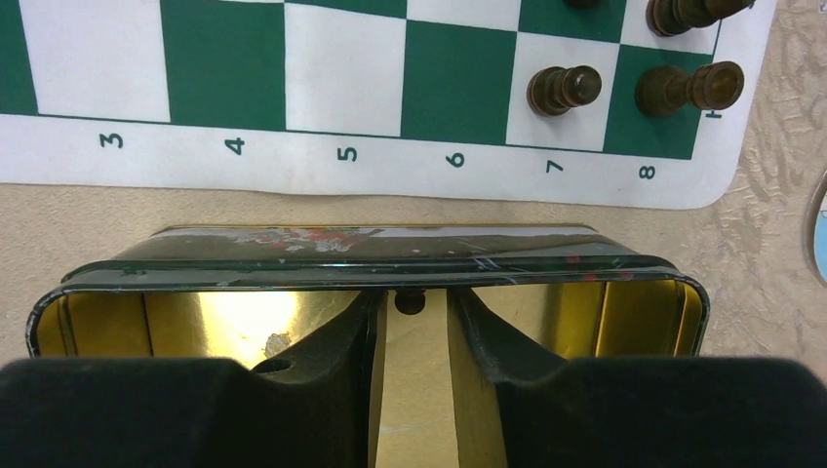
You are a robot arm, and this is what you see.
Fingertips to the gold tin at (x=390, y=259): how far? [meters]
0.042 meters

